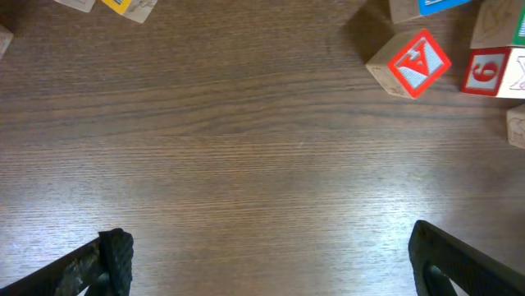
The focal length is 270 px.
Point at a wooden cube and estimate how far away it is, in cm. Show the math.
Pixel: (407, 65)
Edge pixels: (388, 41), (429, 85)
Span in the image = √((429 − 388)² + (85 − 41)²) = 60 px
True span ≈ 3.9 cm
Depth = focal length × true span / span in the image = 270 × 3.9 / 60 = 17.6 cm
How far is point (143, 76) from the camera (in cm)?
18.2
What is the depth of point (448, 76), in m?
0.195
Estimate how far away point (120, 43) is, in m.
0.175
